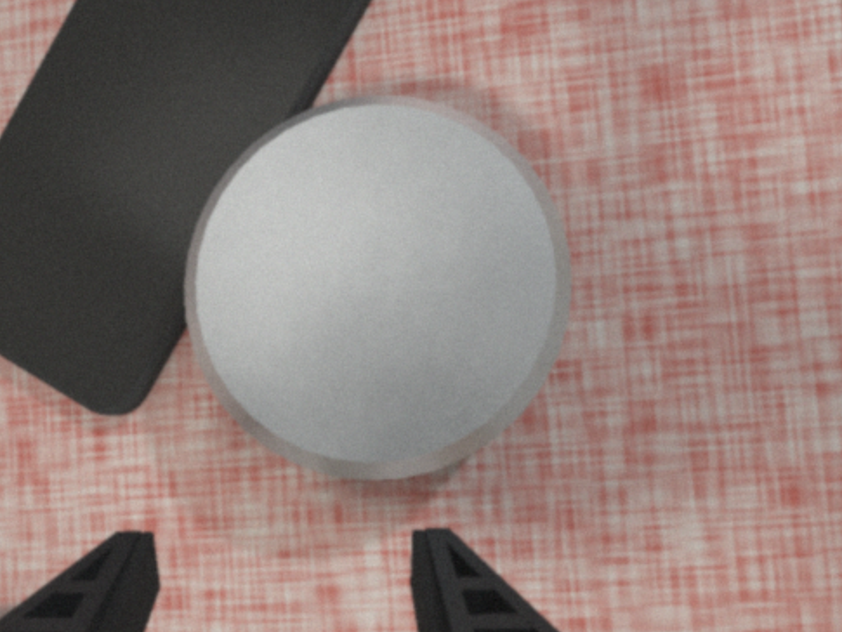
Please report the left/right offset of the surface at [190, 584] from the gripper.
Just about 1 in left.

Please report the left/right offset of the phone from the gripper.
Just about 2 in left.

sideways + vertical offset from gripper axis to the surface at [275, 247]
Correction is 0 in left and 2 in up.

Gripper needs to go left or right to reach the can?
Looks like right.

